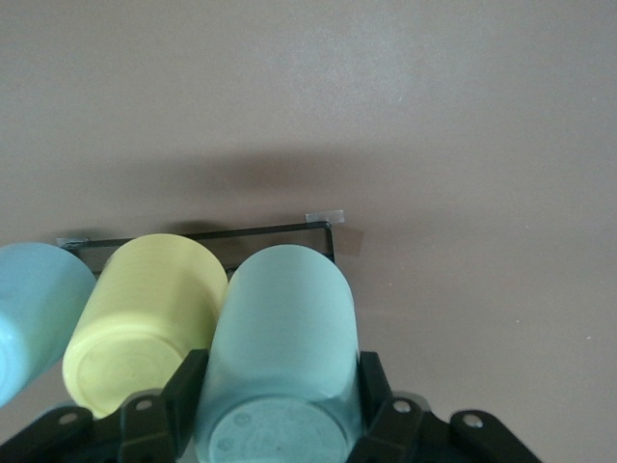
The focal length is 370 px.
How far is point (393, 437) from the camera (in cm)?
9.8
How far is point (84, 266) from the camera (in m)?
0.24
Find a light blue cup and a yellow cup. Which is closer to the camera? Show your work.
Light blue cup: at (280, 402), depth ≈ 11.7 cm
Yellow cup: at (152, 308), depth ≈ 17.3 cm
Compare the depths: 11.7 < 17.3
Answer: light blue cup
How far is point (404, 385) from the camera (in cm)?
35.3
